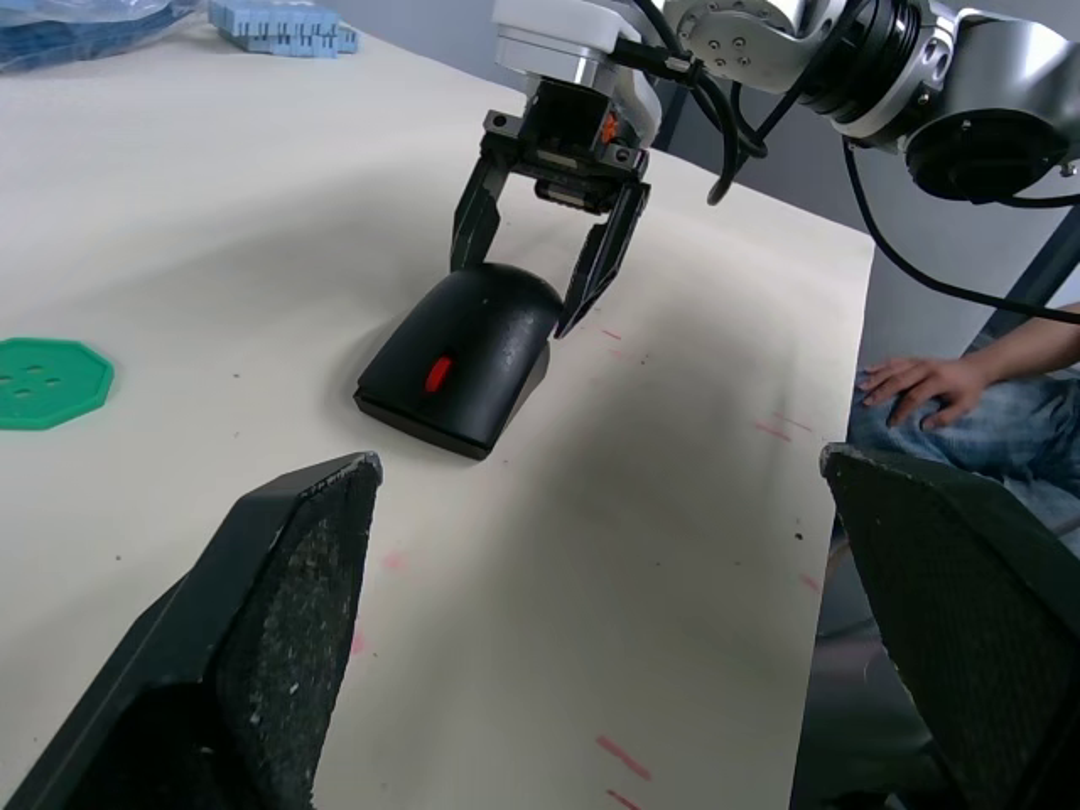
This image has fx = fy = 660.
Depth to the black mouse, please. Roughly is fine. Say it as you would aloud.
Two hundred fifty-seven millimetres

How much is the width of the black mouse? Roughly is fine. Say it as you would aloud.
Fifty-nine millimetres

